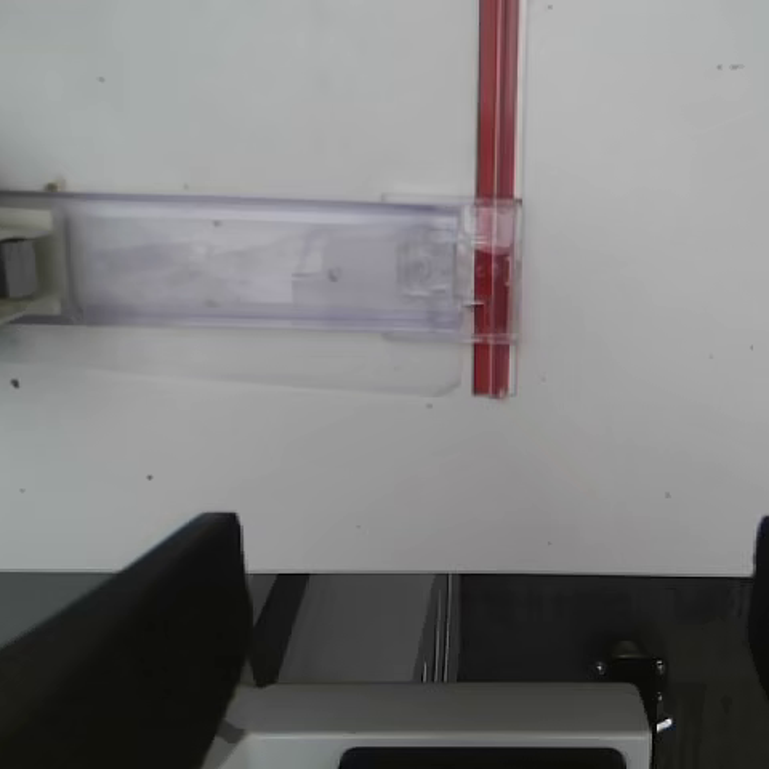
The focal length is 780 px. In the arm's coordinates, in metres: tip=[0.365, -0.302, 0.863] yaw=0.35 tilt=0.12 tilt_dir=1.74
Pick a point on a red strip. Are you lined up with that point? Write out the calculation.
Red strip: at (499, 193)
Where the gripper would land: (490, 380)
Offset right in the picture: about 0.002 m
Offset up in the picture: about 0.052 m
Picture right, in the arm's axes = (cos(yaw), sin(yaw)) = (cos(0.35), sin(0.35)) = (0.939, 0.343)
Picture up, in the arm's axes = (-sin(yaw), cos(yaw)) = (-0.343, 0.939)
Move = offset right * picture right + offset up * picture up = 0.002 * (0.939, 0.343) + 0.052 * (-0.343, 0.939) = (-0.016, 0.050) m
New position = tip + move = (0.365, -0.302) + (-0.016, 0.050) = (0.349, -0.252) m
Distance to move = sqrt((-0.016)^2 + 0.050^2) = 0.052 m
Lined up (within 0.02 m)? 0.052 >= 0.02, so no
